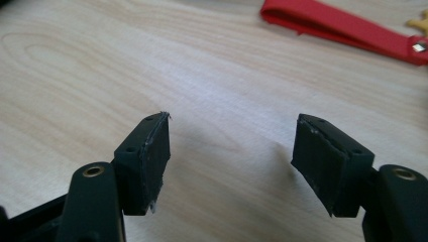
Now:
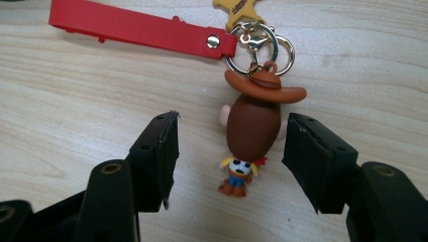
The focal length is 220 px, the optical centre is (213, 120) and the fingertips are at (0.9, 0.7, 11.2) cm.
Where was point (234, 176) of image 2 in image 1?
out of view
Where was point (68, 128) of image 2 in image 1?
[253, 100]
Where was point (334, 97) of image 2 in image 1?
out of view
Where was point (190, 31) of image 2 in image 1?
[394, 36]
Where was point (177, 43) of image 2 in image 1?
[383, 43]
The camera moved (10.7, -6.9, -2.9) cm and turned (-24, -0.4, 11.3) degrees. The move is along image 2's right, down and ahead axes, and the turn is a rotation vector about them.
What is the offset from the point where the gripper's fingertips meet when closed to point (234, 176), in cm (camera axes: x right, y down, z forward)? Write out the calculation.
Same point in image 1: out of view, so can't triangulate
Estimated depth ≈ 12.0 cm
Right of the camera = (x - centre x) × depth / focal length = (234 - 213) × 12.0 / 220 = 1.1 cm
Down from the camera = (y - centre y) × depth / focal length = (176 - 120) × 12.0 / 220 = 3.1 cm
Offset = (right, down, depth) - fingertips = (1.1, 3.1, 12.0) - (0.9, 0.7, 11.2) = (0.2, 2.4, 0.8) cm
Between the fingers? no
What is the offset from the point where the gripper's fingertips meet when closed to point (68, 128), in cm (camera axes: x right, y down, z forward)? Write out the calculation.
Same point in image 1: (253, 100)
Lens distortion: small
With the camera's turn undone = (253, 100) rotated by (24, 0.4, -11.3) degrees = (245, -12)
Disparity in x = 245 - 68 = 177 px
Pixels from centre = 245 - 213 = 32 px
Depth = (focal length × move right - pixels from centre × move ahead) / disparity = (220 × 10.7 - 32 × (-2.9)) / 177 = (2354 - (-92.8)) / 177 = 2446.8 / 177 = 13.8 cm
Right of the camera = (x - centre x) × depth / focal length = (68 - 213) × 13.8 / 220 = -9.1 cm
Down from the camera = (y - centre y) × depth / focal length = (128 - 120) × 13.8 / 220 = 0.5 cm
Offset = (right, down, depth) - fingertips = (-9.1, 0.5, 13.8) - (0.9, 0.7, 11.2) = (-10.0, -0.2, 2.6) cm
Between the fingers? no
